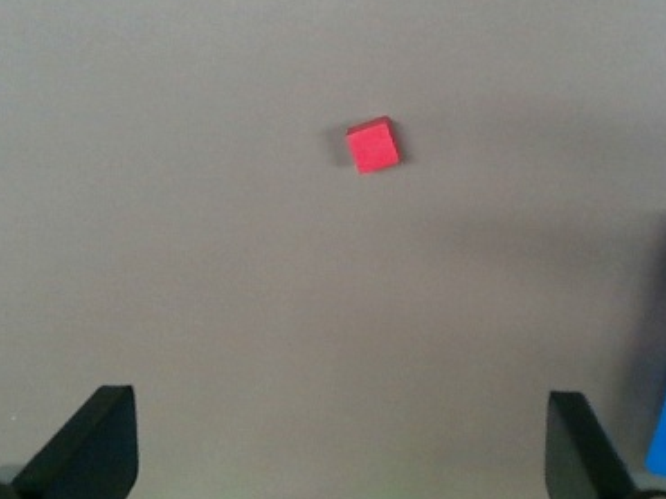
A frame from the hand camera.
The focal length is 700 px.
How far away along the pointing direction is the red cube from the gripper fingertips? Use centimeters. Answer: 42.2
